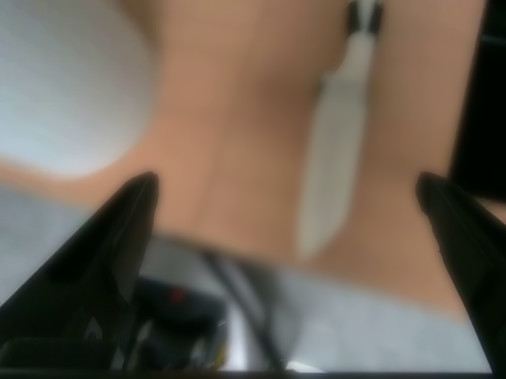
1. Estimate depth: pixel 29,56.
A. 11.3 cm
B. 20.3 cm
B. 20.3 cm
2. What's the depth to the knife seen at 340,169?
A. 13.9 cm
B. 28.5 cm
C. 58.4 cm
B. 28.5 cm
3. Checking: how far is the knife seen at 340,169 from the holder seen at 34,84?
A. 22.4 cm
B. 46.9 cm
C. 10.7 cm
A. 22.4 cm
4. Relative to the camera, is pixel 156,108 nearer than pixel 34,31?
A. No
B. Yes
A. No
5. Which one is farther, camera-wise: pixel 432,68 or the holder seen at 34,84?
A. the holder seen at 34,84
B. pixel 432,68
B. pixel 432,68
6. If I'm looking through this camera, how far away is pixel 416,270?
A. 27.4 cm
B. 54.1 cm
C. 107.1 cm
A. 27.4 cm
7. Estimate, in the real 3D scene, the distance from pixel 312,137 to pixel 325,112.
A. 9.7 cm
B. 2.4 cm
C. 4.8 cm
B. 2.4 cm
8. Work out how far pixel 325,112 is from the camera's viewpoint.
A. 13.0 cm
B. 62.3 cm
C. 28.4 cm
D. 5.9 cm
C. 28.4 cm
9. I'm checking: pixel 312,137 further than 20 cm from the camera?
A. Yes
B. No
A. Yes
